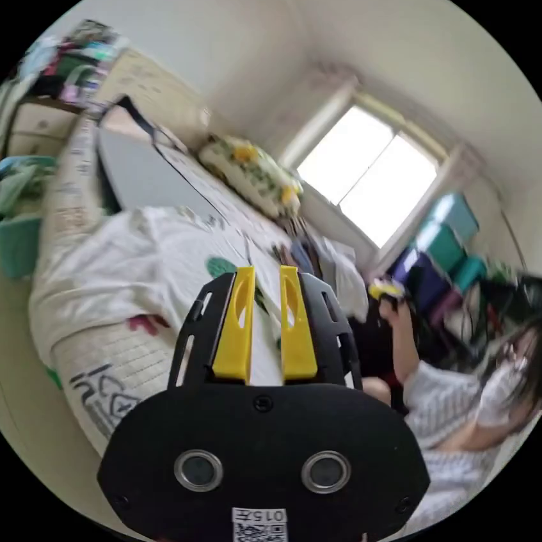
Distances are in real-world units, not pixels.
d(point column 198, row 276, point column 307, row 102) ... 9 feet
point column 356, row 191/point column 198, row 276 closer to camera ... Point column 198, row 276
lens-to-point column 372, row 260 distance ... 6 feet
